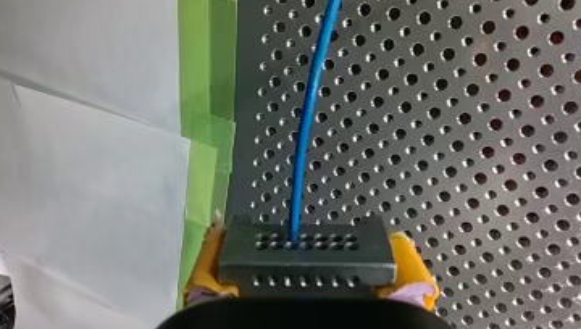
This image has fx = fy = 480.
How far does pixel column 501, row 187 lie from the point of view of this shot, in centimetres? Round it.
Roughly 34 cm from the viewpoint.
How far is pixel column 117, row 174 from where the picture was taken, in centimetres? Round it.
It's 47 cm away.
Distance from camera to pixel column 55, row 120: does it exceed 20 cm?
Yep.
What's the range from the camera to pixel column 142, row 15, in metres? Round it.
Its depth is about 0.39 m.
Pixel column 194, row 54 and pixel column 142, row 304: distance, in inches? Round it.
Close to 11 in.
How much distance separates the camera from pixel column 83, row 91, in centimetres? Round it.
The depth is 45 cm.
